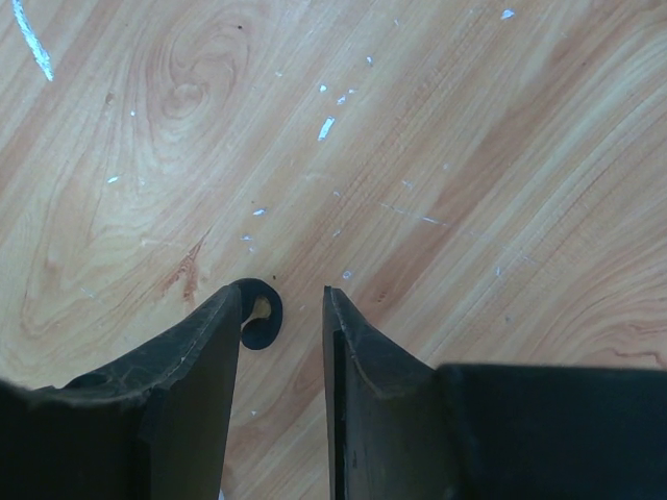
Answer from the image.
The real-world distance between the spot at 429,80 and the spot at 559,174 is approximately 5.8cm.
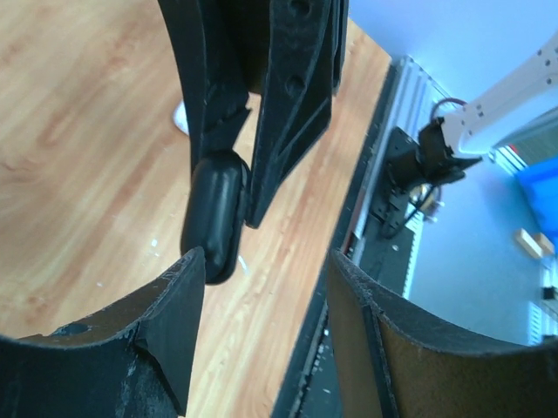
The real-world distance between the spot at 199,360 and the spot at 264,168 is approximately 29.4cm.
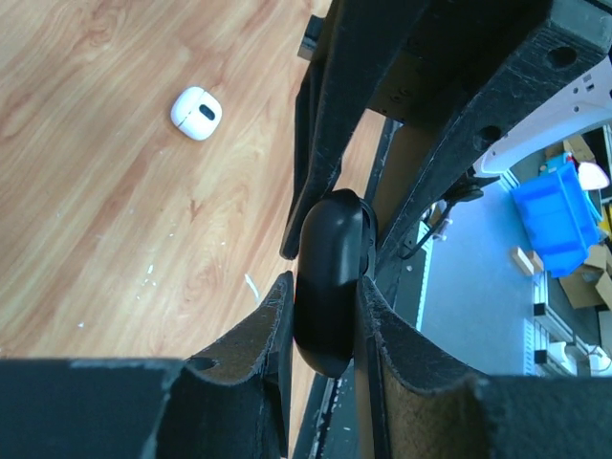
The real-world distance between the spot at 494,353 and the spot at 471,346 is approximately 8.1cm.
